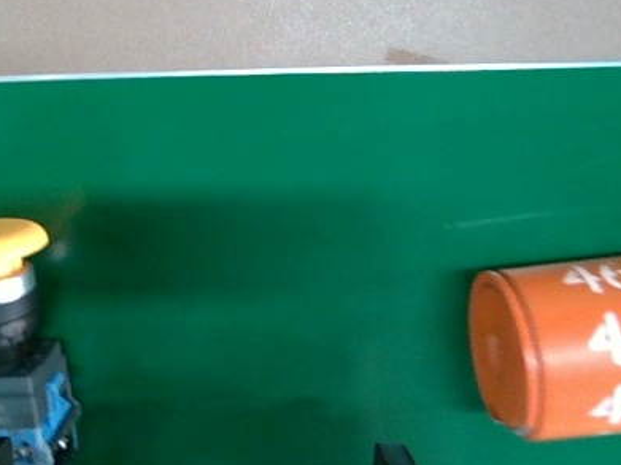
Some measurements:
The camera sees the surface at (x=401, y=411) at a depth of 19 centimeters.
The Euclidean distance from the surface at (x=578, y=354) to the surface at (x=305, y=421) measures 8 centimeters.
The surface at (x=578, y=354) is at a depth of 16 centimeters.
